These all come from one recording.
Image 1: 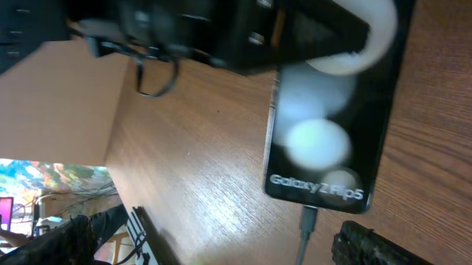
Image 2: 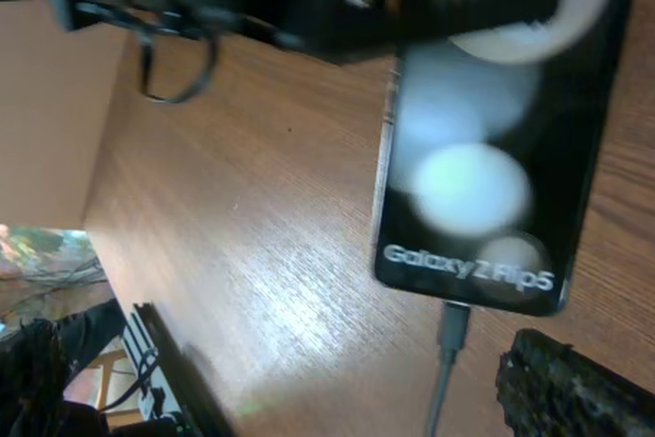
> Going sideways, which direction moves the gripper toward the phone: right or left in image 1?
right
